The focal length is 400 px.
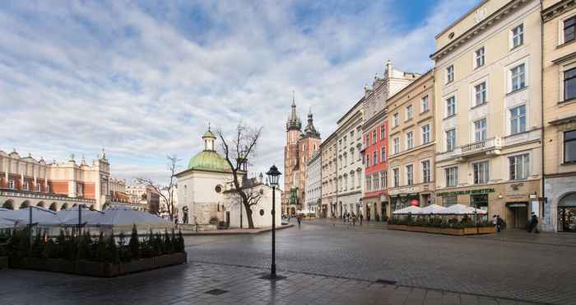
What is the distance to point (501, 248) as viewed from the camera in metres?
18.9

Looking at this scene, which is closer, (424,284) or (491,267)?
(424,284)

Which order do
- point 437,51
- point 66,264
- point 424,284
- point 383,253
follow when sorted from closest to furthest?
point 424,284 < point 66,264 < point 383,253 < point 437,51

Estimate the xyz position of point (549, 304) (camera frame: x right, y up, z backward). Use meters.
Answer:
(5.44, -3.16, -8.38)

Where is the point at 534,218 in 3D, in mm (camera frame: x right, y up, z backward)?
(16389, -4350, -26766)

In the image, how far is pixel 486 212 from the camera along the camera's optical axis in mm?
31016

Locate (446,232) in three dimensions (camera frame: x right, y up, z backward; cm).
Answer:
(1138, -570, -2891)

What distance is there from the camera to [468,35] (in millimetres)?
35500

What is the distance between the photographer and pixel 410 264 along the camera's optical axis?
45.3 feet

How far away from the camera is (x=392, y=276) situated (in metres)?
11.5

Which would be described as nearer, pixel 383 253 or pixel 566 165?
pixel 383 253

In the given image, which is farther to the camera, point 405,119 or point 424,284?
point 405,119

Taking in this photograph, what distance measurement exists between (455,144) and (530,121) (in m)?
8.53

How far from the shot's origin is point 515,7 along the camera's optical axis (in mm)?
30516

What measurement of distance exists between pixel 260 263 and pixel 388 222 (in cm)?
2468

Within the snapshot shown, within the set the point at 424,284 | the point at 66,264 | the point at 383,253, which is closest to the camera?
the point at 424,284

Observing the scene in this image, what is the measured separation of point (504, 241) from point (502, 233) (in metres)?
5.66

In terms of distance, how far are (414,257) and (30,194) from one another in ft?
259

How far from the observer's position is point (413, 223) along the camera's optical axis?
33.2 metres

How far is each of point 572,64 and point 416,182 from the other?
20.4 meters

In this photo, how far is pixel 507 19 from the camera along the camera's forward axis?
1243 inches

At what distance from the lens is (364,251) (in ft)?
58.0

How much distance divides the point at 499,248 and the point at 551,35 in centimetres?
1730
